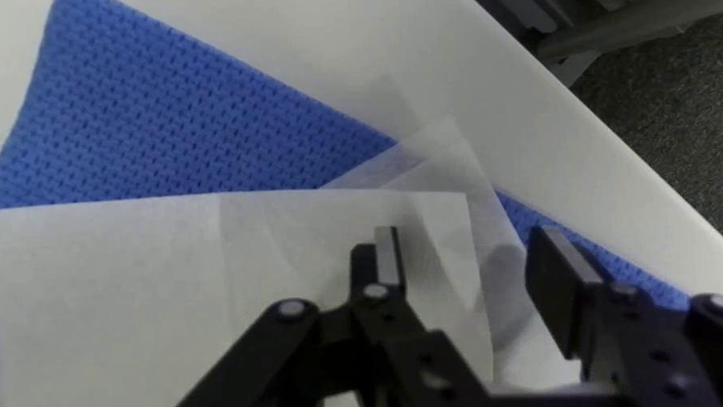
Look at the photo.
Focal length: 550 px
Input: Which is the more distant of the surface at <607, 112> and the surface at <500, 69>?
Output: surface at <607, 112>
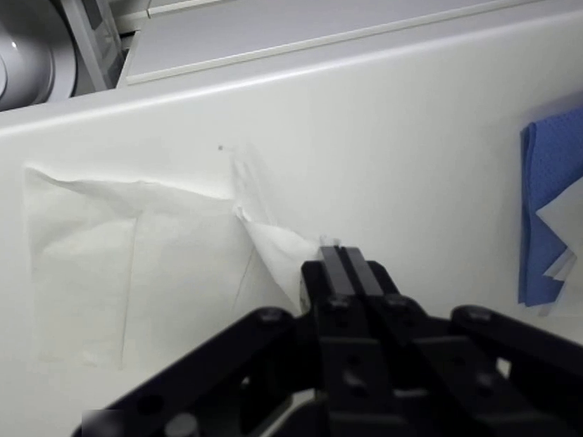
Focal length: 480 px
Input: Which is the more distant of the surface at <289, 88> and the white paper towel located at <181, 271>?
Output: white paper towel located at <181, 271>
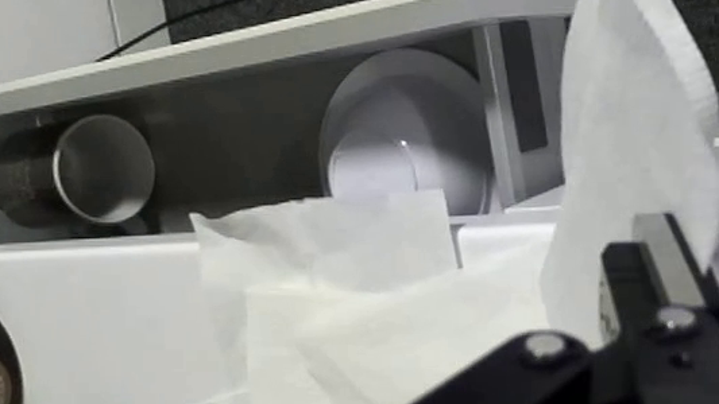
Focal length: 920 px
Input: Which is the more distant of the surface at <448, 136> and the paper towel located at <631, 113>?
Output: surface at <448, 136>
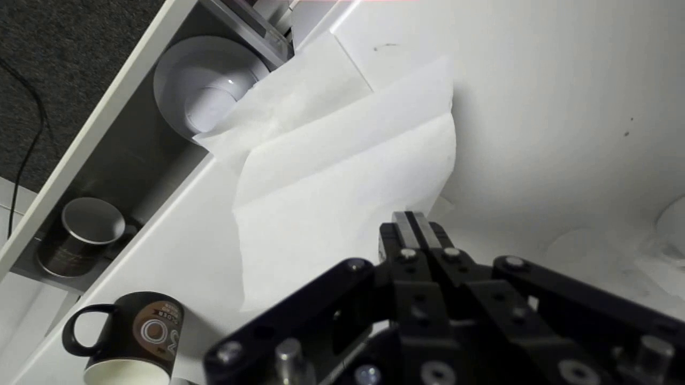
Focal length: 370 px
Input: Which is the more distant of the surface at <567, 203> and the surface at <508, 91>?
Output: surface at <567, 203>
